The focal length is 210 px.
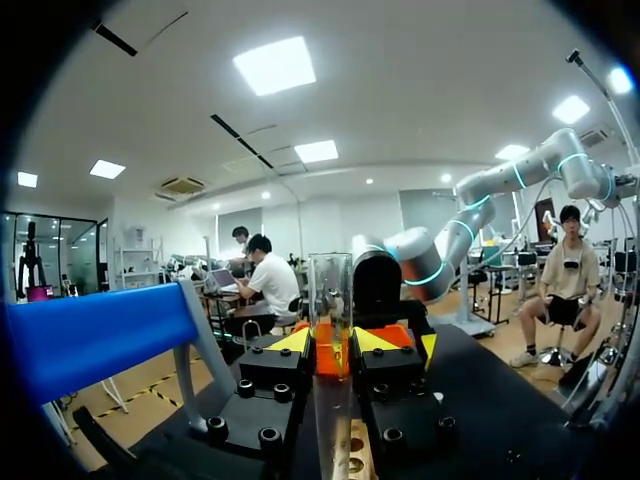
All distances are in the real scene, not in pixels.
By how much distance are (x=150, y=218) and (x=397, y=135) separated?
529.4 centimetres

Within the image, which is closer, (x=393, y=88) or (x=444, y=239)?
(x=444, y=239)

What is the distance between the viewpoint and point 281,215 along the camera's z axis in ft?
18.228

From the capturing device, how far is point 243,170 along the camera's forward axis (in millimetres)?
3328

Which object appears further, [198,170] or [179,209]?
[179,209]

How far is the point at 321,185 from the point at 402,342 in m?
4.332

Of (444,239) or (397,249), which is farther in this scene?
(444,239)

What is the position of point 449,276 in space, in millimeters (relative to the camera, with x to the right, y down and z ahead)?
(279, 62, 440)

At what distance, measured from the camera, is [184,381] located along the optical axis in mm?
214

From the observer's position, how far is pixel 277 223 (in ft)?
18.251

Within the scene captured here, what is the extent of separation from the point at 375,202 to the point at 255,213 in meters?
3.309

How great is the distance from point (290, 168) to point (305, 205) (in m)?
1.890

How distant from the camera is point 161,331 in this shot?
150mm

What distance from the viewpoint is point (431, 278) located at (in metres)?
0.421

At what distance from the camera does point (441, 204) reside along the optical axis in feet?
16.704

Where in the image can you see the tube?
(330, 290)

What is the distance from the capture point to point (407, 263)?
421mm

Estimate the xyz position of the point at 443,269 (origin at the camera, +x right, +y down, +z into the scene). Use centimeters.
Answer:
(25.6, 4.3, 43.1)
